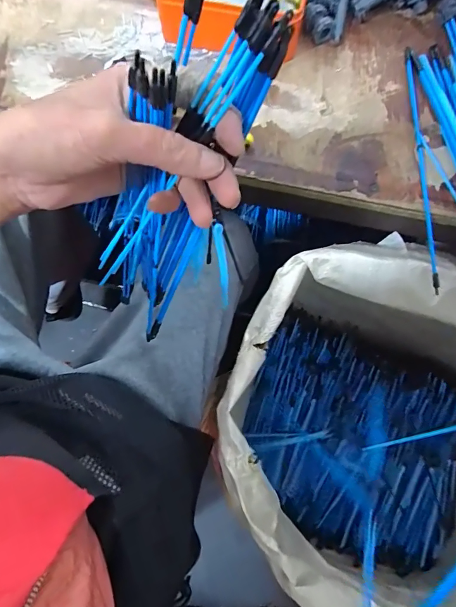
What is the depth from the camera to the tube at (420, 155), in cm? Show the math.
Opposite edges: (407, 48), (438, 293)
Physical size across the line of sight ≈ 23.8 cm
Size in pixels = sqrt((438 - 407)^2 + (293 - 48)^2) = 247 px
Focal length ≈ 380 px
Distance from the camera = focal length * physical size / size in pixels = 380 * 23.8 / 247 = 36.6 cm
